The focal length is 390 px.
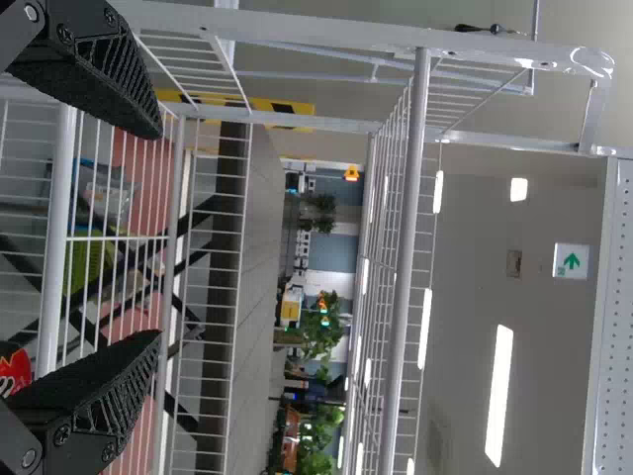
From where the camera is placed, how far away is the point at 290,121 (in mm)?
551

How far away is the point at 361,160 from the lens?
218.0 centimetres

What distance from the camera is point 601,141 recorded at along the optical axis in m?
1.536

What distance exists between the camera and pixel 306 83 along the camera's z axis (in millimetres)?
1564

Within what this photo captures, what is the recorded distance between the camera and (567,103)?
5.062 feet

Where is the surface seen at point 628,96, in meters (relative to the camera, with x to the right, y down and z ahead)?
(1.247, -0.548, 1.534)

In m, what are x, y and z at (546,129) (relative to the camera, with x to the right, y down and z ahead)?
(0.924, -0.419, 1.543)

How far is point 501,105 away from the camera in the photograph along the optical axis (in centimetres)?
154.9

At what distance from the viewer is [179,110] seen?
549 mm

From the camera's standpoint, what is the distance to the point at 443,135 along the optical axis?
0.556 m

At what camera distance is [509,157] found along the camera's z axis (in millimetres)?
1820
